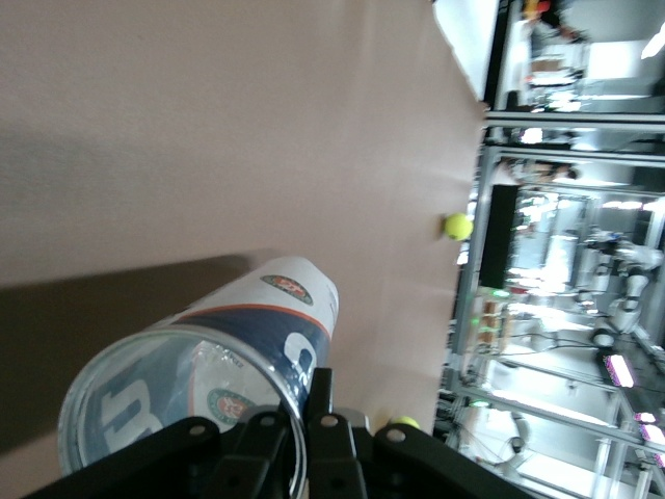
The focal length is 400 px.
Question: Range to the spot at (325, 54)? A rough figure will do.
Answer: 14 inches

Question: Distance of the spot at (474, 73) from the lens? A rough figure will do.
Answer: 40 inches

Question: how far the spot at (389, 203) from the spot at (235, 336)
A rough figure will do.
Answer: 19 inches

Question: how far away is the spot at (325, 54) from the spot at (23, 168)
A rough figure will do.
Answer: 11 inches

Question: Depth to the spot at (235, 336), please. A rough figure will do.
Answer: 5 inches

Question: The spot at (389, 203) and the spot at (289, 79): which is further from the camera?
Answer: the spot at (389, 203)

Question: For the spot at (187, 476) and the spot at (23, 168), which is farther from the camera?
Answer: the spot at (23, 168)

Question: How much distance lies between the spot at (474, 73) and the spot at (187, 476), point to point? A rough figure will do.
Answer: 44 inches

